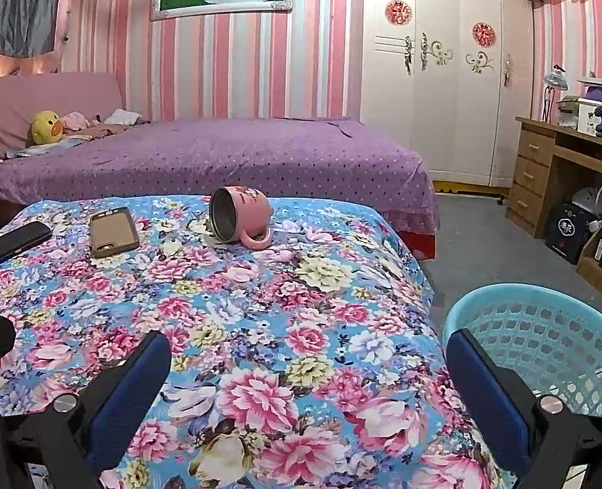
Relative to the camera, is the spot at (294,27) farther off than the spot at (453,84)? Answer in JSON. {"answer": true}
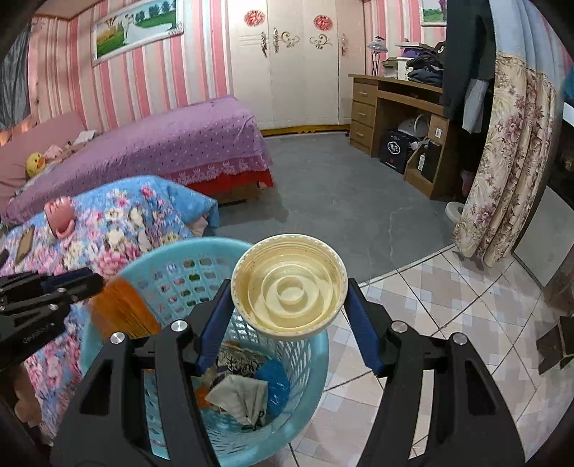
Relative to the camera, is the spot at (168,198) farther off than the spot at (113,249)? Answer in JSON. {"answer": true}
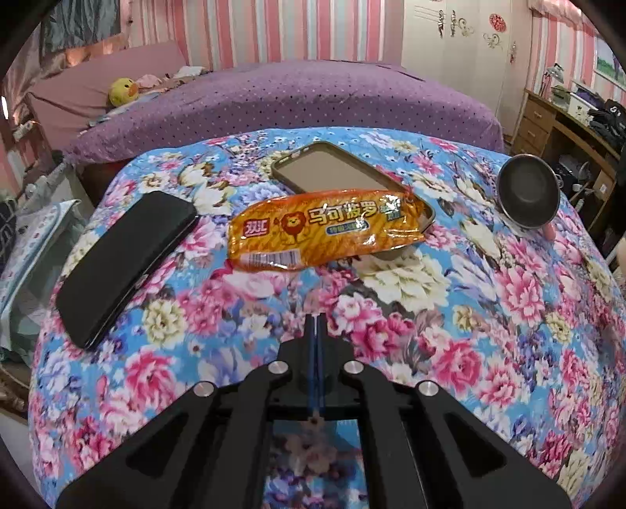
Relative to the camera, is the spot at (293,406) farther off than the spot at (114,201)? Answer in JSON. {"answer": false}
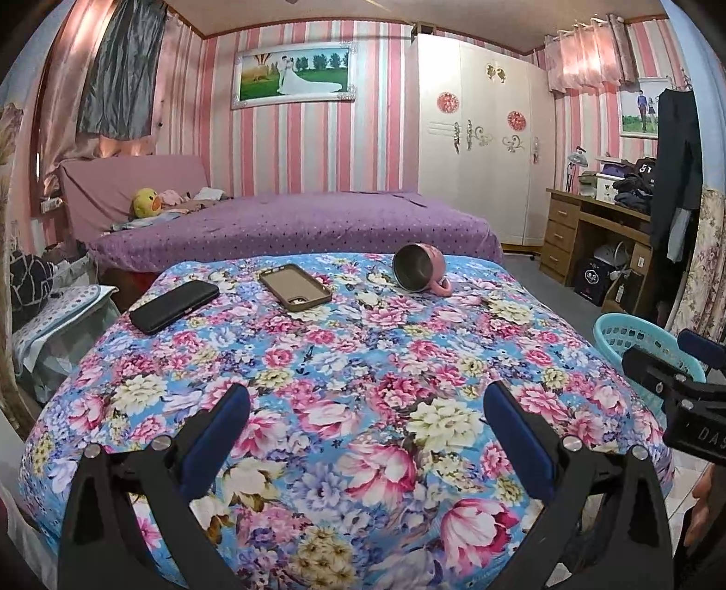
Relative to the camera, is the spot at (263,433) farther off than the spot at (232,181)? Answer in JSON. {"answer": false}
